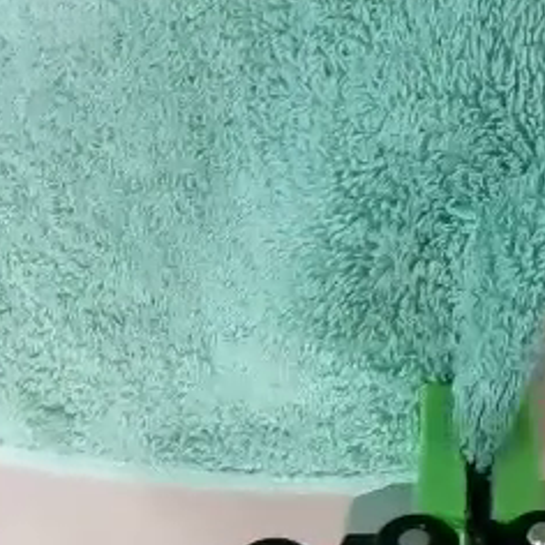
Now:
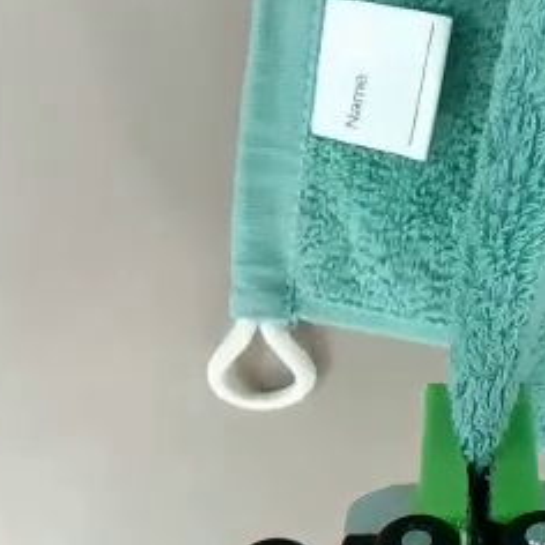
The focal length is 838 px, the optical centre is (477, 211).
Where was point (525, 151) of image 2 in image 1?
moved
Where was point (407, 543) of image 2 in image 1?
on the gripper
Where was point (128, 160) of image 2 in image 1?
out of view
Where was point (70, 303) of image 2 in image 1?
out of view
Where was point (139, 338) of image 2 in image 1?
out of view
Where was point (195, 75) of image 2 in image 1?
out of view
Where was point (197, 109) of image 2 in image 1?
out of view
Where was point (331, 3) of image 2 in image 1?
out of view
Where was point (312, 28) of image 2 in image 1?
out of view
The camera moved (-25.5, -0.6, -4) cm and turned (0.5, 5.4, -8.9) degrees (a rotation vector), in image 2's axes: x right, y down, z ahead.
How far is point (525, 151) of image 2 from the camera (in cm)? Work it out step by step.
Same point in image 1: it moved, so can't triangulate
Estimated depth ≈ 13.5 cm
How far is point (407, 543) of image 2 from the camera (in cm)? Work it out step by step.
Same point in image 1: it moves with the camera, so can't triangulate
Estimated depth ≈ 10.2 cm
